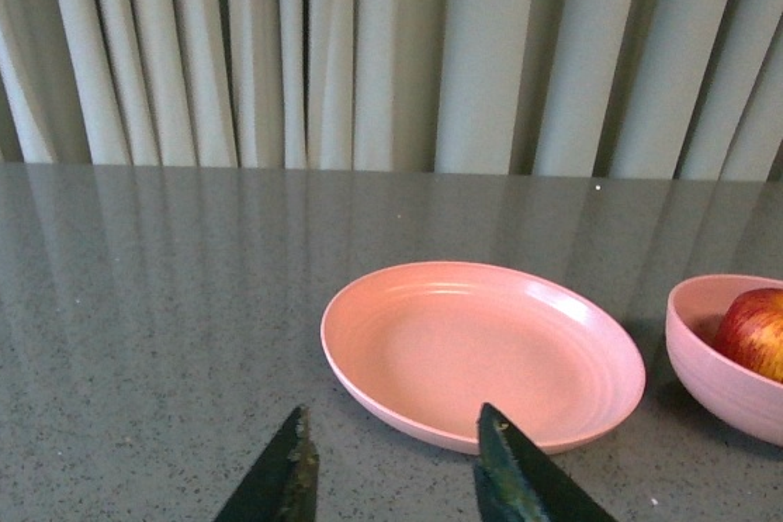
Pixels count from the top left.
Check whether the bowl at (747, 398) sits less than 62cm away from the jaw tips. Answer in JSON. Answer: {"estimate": true}
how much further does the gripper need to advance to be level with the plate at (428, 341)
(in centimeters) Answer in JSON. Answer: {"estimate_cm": 24.2}
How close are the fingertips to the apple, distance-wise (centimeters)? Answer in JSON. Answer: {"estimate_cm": 31.5}
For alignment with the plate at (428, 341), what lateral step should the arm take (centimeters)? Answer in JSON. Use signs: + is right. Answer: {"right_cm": 5.7}
